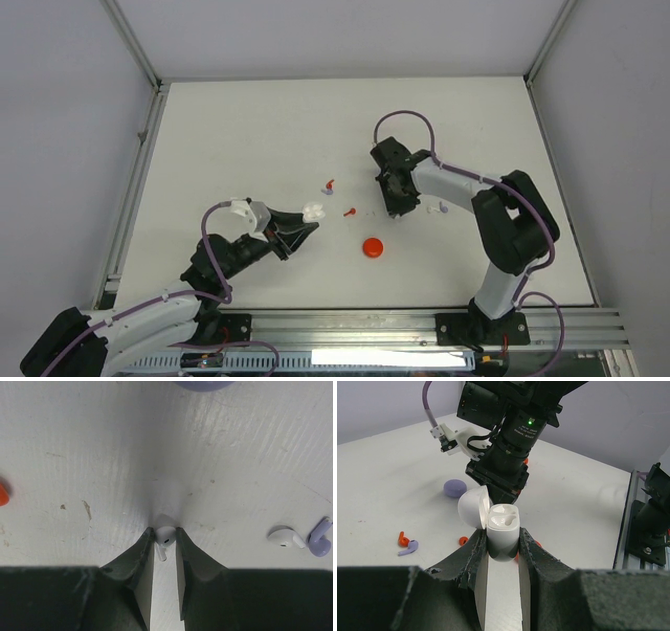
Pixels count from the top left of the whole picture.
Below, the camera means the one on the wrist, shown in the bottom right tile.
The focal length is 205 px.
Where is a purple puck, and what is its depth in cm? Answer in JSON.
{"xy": [455, 488], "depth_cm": 43.3}
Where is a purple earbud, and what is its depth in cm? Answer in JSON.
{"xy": [409, 548], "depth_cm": 32.2}
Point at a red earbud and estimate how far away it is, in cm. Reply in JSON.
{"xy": [403, 538], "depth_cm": 32.8}
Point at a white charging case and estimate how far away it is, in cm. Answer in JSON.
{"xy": [503, 529], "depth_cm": 11.8}
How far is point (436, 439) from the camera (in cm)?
62.6
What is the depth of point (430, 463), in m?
0.526
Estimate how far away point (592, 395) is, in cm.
63.2
